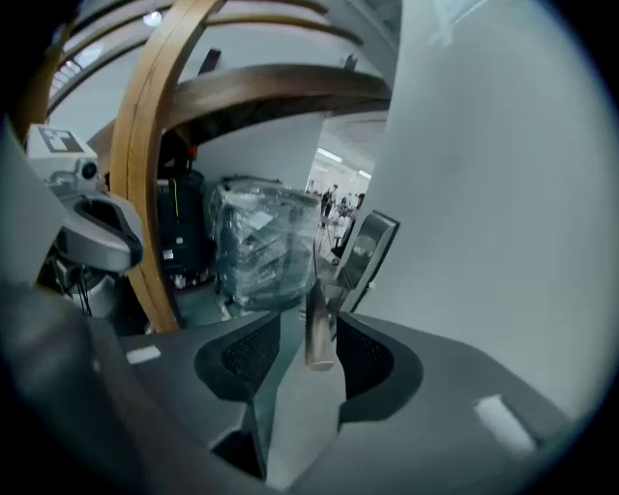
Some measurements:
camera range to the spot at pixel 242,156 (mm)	1671
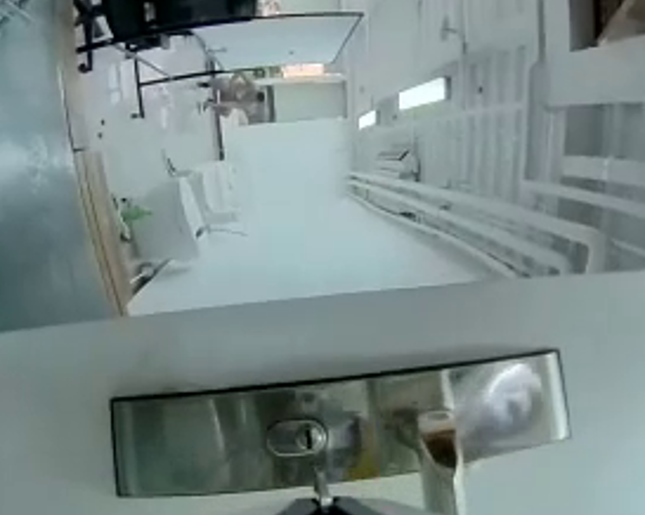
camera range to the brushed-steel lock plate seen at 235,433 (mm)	201
